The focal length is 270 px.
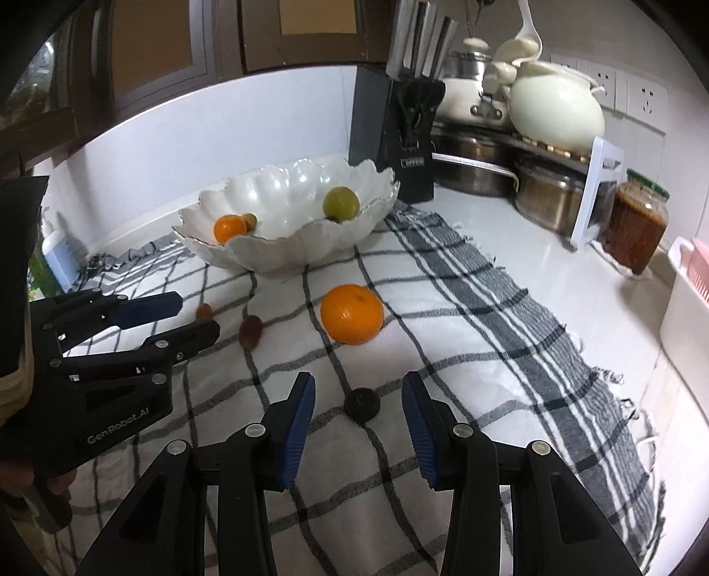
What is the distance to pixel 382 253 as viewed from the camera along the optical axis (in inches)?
11.60

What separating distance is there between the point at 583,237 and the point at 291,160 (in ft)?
1.638

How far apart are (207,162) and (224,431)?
439 millimetres

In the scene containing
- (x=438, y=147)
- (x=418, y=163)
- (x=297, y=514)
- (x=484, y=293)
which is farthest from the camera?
(x=438, y=147)

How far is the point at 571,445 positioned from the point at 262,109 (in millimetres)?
581

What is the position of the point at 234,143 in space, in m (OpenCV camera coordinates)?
(-0.217, -0.281, 0.380)

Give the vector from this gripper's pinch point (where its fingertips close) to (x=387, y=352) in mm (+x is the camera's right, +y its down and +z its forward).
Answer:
(19, -3, 65)

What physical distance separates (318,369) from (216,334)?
0.075 m

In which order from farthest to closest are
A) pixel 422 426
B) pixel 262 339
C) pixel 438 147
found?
pixel 438 147
pixel 262 339
pixel 422 426

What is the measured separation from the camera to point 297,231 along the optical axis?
0.680 feet

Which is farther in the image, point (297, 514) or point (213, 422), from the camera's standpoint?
point (213, 422)

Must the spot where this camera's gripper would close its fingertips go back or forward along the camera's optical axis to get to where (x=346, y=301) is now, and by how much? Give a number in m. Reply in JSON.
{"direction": "forward", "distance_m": 0.060}

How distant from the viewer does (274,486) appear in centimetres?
6.2

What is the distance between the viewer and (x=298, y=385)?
0.107 metres

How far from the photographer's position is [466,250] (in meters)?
0.289

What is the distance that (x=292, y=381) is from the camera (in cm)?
18.1

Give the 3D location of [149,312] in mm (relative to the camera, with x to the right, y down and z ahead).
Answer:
(-139, 5, 143)

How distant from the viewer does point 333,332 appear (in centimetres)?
19.0

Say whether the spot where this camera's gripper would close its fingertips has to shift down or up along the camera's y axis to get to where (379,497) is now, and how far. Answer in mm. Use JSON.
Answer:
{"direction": "down", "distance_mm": 67}

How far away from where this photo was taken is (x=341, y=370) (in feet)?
0.609

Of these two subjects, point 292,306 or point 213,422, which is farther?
point 292,306

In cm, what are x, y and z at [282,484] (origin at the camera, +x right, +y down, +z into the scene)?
(-2.1, 5.0, 6.2)

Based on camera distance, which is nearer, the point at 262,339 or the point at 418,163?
the point at 262,339

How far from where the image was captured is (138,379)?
8.3 cm

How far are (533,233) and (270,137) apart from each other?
462 mm

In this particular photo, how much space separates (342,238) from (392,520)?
22.2cm

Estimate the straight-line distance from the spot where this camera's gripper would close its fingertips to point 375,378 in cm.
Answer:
5.3
